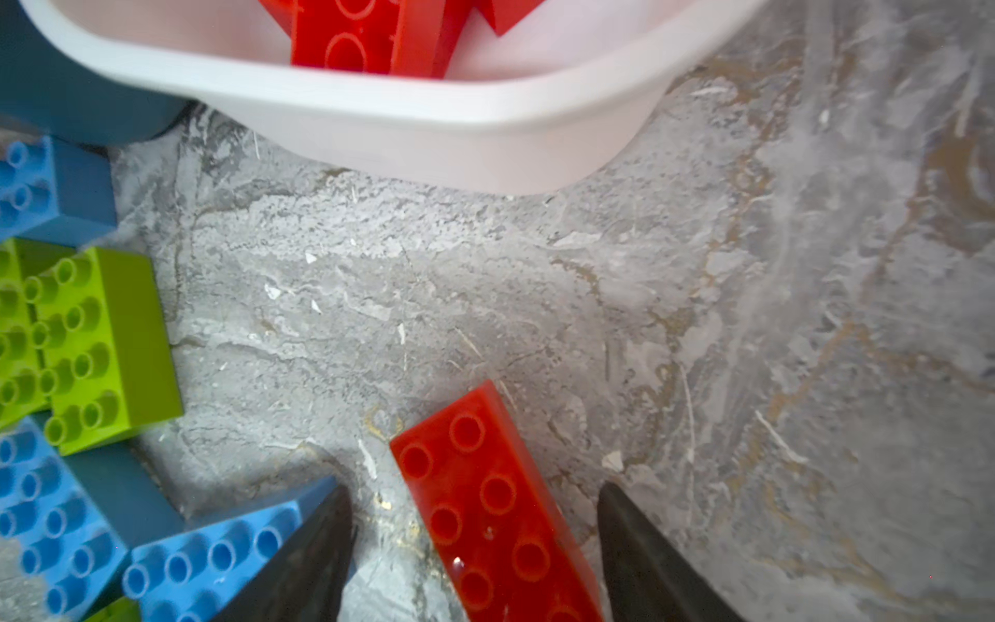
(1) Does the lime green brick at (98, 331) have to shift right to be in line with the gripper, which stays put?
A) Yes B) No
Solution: A
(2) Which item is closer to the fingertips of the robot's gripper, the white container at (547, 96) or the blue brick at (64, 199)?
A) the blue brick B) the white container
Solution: B
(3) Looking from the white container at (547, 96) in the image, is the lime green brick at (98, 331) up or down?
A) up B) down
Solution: B
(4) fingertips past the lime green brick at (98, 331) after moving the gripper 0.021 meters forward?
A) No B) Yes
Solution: A
